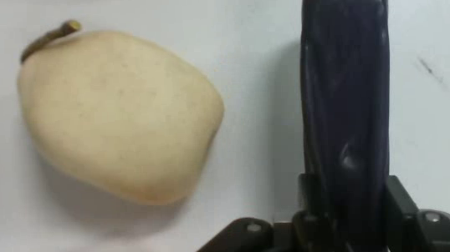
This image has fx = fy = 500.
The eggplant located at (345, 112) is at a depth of 0.174 m.
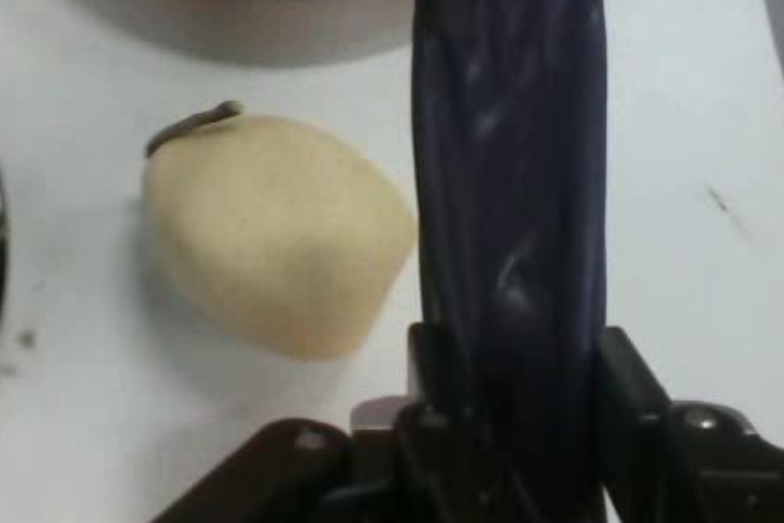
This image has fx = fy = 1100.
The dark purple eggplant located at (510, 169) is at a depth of 0.171 m.
